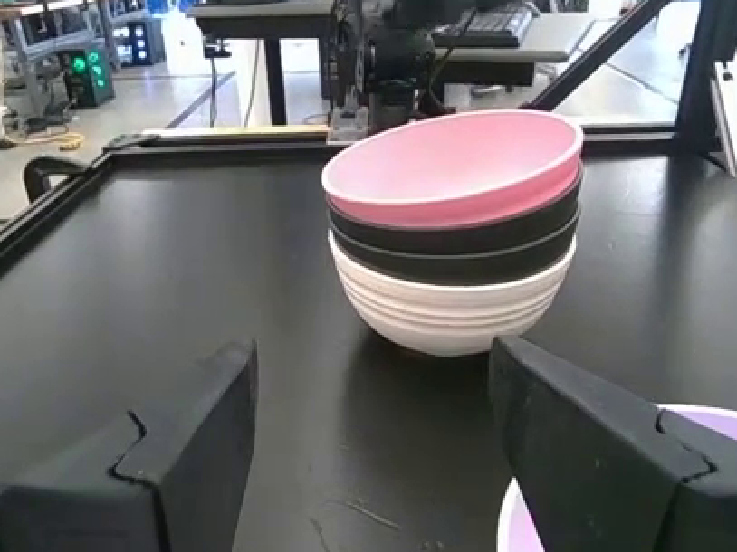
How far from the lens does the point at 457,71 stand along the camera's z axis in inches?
41.53

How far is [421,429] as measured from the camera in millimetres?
333

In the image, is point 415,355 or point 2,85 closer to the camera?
point 415,355

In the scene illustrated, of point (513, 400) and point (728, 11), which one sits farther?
point (728, 11)

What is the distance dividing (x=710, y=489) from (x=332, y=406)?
11.85 inches

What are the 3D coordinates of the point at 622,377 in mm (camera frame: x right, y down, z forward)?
(153, 61, 369)

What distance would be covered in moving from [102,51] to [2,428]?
4.981 metres

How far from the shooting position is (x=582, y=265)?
0.490 meters

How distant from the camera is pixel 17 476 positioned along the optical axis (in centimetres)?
30.4

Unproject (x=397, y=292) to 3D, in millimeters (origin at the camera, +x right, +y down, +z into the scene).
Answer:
(15, 9, 321)

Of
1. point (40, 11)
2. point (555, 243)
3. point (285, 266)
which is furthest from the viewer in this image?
point (40, 11)

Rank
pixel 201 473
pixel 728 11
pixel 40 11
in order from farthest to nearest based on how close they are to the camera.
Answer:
pixel 40 11 > pixel 728 11 > pixel 201 473

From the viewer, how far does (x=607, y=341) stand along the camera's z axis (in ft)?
1.318

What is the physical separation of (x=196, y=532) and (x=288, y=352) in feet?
1.075

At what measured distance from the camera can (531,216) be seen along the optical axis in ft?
1.003

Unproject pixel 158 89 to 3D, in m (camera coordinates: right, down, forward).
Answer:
(-1.801, -1.597, 4.851)

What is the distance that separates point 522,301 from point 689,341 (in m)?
0.150

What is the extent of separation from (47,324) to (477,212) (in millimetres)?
333

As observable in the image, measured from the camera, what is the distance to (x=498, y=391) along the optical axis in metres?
0.105

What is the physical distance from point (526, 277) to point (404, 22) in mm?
321

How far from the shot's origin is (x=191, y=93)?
4652 mm

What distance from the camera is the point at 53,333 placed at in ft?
1.364
